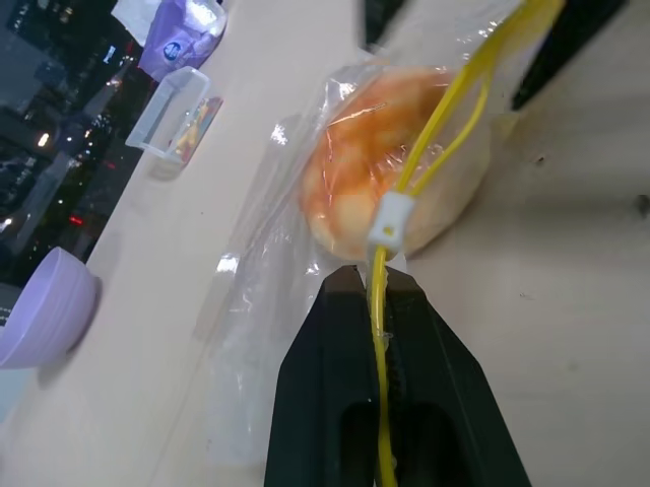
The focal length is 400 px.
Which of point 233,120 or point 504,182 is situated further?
point 233,120

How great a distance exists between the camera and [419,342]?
0.216 ft

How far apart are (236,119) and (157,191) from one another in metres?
0.150

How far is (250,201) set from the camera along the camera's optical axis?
287mm

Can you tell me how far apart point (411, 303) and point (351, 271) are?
0.053 feet

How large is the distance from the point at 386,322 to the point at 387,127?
11.0 cm

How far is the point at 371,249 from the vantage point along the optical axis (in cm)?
8.1

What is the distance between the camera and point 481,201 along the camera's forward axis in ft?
0.531

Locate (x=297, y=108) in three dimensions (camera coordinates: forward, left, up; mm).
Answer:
(296, 21, 104)

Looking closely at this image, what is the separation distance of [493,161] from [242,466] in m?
0.179

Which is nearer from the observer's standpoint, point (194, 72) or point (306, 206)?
point (306, 206)

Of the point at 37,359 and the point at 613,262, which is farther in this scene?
the point at 37,359

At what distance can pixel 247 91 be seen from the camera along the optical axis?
0.401 m

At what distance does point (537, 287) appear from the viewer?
13.4cm

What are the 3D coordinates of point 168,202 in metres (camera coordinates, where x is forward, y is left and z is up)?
(0.430, 0.169, 0.050)

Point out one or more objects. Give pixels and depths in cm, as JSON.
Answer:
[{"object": "orange snack", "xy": [391, 152], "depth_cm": 15.8}]

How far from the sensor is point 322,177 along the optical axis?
17.2cm

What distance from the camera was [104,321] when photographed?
16.19 inches
